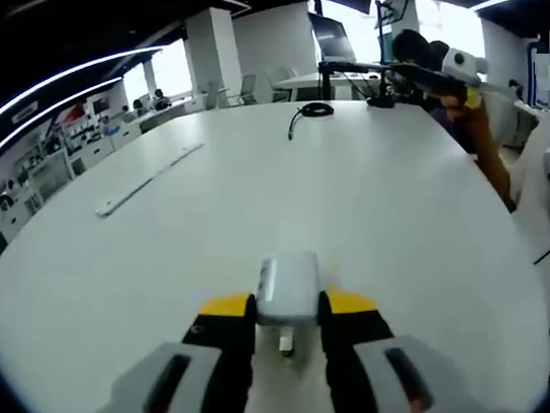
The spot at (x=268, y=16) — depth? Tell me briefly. The spot at (x=268, y=16) has a depth from the camera of 132.2 in.
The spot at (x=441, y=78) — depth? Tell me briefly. The spot at (x=441, y=78) has a depth from the camera of 9.2 in.
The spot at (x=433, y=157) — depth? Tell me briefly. The spot at (x=433, y=157) has a depth from the camera of 10.4 in.
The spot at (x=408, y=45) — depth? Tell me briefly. The spot at (x=408, y=45) has a depth from the camera of 25.4 in.
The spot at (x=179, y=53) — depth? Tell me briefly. The spot at (x=179, y=53) has a depth from the camera of 166.5 in.
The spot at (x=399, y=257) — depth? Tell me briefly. The spot at (x=399, y=257) has a depth from the camera of 5.8 in.
